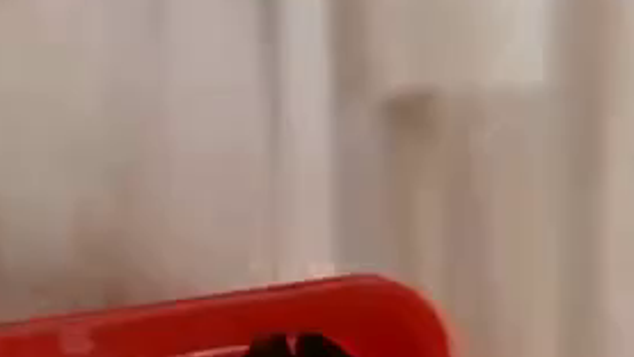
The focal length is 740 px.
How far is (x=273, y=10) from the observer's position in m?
0.15

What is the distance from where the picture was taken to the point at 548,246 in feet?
0.52

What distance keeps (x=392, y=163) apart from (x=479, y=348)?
0.04 m

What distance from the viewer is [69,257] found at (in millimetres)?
147

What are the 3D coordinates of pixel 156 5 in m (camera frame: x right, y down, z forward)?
(-0.033, -0.035, 0.152)

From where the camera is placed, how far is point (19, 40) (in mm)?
149

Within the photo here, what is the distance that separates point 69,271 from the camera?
5.80 inches

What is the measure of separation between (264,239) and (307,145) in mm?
21

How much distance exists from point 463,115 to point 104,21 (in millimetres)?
76

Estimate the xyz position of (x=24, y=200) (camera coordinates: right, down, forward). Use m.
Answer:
(-0.061, 0.004, 0.147)

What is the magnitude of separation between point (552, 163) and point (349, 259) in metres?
0.05

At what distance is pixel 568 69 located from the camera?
160 millimetres

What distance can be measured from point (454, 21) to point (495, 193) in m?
0.04

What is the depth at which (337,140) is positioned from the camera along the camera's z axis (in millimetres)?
155

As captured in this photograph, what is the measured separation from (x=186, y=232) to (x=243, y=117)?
0.086ft

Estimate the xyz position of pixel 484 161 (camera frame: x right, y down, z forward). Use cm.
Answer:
(3.4, -0.3, 15.7)

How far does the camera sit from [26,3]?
149mm

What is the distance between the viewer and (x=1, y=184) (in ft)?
0.48
